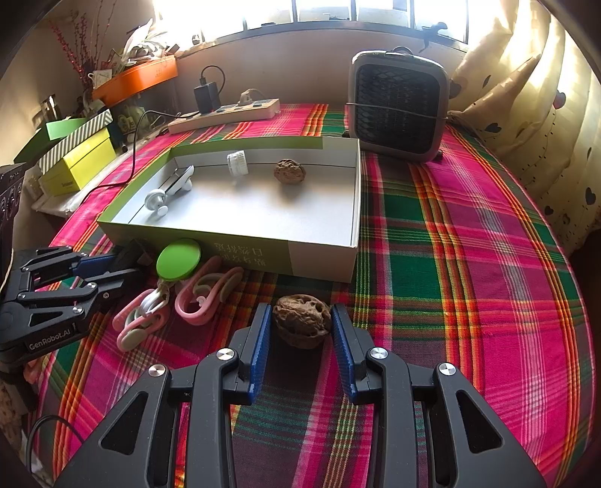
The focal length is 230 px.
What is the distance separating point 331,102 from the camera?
47.0 centimetres

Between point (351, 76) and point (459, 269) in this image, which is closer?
point (459, 269)

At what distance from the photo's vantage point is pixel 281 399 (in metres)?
0.102

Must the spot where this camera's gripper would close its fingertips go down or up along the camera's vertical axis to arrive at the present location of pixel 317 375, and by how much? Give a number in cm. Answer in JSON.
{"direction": "down", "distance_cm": 2.9}

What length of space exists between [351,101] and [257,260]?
21.4 cm

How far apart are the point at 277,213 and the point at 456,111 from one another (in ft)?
1.487

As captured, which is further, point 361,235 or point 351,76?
point 351,76

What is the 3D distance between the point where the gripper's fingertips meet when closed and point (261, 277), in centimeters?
3.9

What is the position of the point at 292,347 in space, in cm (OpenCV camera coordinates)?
(-0.3, 5.3, 12.1)

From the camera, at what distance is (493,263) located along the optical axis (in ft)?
0.462

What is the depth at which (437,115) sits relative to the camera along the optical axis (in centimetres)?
18.0

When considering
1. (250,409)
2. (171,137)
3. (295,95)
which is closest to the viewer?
(250,409)

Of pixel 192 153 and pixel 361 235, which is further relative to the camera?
pixel 192 153

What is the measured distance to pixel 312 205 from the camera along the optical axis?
0.195 meters

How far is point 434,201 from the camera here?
192 mm

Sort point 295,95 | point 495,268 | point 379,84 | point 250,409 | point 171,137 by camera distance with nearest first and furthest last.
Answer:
point 250,409 < point 495,268 < point 379,84 < point 171,137 < point 295,95

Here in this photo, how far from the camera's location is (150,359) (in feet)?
0.380

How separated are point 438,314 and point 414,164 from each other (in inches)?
7.54

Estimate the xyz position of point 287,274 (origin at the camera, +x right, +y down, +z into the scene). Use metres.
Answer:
(-0.007, 0.014, 0.149)

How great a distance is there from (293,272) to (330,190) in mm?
96

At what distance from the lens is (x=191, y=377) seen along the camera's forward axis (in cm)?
6.7

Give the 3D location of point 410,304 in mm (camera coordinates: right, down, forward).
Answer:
(70, 33, 130)

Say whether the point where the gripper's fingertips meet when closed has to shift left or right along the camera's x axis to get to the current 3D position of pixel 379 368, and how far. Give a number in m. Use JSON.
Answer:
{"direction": "right", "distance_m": 0.027}

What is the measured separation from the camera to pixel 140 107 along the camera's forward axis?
0.420 meters

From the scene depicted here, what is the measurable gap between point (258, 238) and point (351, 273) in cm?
5.7

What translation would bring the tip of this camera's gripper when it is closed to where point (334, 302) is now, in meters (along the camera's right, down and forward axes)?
(0.021, -0.006, 0.007)
